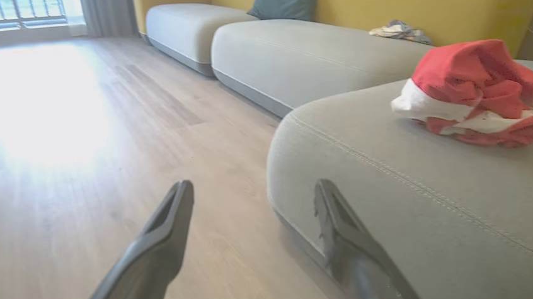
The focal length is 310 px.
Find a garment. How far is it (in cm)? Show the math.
Position in the image: (475, 96)
Edges: (456, 137), (504, 45)
Span in pixels = √((504 - 456)² + (137 - 45)²) = 104 px
Real span ≈ 14.3 cm
Distance from the camera = focal length × real span / span in pixels = 310 × 14.3 / 104 = 42.6 cm
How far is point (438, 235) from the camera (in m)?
0.387
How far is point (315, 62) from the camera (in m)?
1.106
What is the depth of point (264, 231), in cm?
80.2
